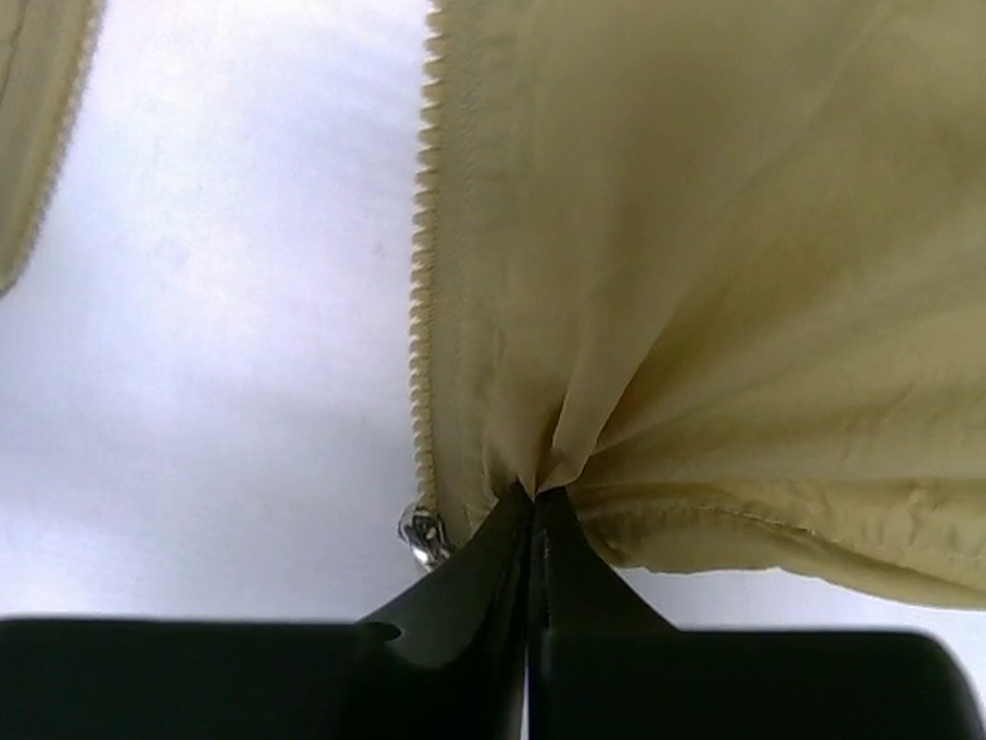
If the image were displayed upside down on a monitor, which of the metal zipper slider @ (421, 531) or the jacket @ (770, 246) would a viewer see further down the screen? the jacket
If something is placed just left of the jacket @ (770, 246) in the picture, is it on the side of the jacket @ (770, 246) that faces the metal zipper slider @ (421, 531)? yes
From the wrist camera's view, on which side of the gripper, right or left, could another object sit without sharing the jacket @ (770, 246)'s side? left
